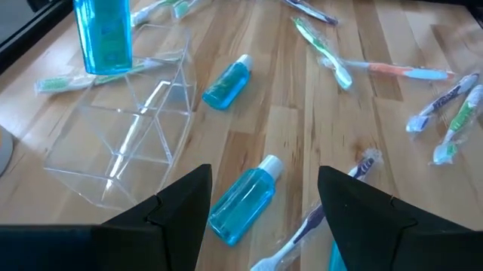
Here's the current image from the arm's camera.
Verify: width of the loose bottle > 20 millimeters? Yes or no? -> yes
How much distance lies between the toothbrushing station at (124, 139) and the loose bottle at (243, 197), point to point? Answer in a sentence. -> Going straight from the toothbrushing station to the loose bottle covers 156 millimeters.
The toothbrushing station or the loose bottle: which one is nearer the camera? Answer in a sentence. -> Measured from the camera, the closer of the toothbrushing station and the loose bottle is the loose bottle.
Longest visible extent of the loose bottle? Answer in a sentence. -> In the real world, the longest dimension of the loose bottle is about 96 millimeters.
